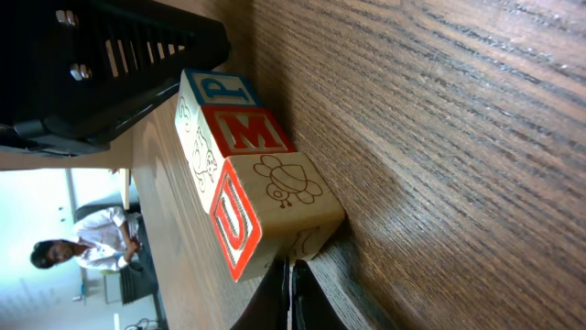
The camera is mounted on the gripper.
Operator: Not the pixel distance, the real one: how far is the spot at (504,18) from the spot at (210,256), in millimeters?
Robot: 203 millimeters
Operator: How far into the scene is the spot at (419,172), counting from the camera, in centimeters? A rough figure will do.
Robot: 7 centimeters
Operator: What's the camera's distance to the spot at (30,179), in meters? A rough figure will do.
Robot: 2.07 meters
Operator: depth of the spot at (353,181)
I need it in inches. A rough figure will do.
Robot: 4 inches
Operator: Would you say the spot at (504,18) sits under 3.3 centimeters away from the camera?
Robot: no
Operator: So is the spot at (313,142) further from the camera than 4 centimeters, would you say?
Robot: yes
